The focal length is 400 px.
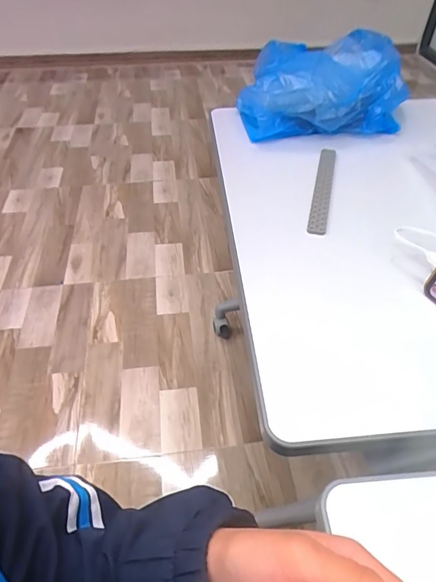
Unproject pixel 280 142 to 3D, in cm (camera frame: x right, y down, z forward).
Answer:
(11.1, -26.5, 71.9)

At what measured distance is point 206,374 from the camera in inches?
44.09

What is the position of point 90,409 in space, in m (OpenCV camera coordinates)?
(-0.324, 0.300, 1.021)

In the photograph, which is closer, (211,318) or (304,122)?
(304,122)

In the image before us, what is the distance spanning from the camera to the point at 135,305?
125.5 cm

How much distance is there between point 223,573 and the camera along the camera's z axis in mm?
219

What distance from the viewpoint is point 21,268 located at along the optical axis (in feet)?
4.52

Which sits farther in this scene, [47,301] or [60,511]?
[47,301]

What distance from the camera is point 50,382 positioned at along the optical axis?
3.527ft

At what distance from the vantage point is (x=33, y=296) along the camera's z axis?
4.182ft

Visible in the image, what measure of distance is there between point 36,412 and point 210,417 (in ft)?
1.44

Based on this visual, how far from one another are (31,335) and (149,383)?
1.266 ft

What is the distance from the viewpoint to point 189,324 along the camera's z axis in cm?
121.9

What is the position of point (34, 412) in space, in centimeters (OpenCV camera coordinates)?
(-46.0, 30.6, 101.3)

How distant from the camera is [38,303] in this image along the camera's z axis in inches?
49.28

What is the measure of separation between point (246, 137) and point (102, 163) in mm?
1179

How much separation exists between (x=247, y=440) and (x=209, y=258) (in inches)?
24.05

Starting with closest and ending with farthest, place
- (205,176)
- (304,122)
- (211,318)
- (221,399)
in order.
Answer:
(304,122) → (221,399) → (211,318) → (205,176)

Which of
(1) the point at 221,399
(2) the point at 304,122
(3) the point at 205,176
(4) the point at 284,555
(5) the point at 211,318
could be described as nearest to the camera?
(4) the point at 284,555

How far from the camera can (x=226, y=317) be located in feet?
3.89

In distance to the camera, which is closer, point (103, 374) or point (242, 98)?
point (242, 98)

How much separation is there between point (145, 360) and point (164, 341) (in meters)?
0.08

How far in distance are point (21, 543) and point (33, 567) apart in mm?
18
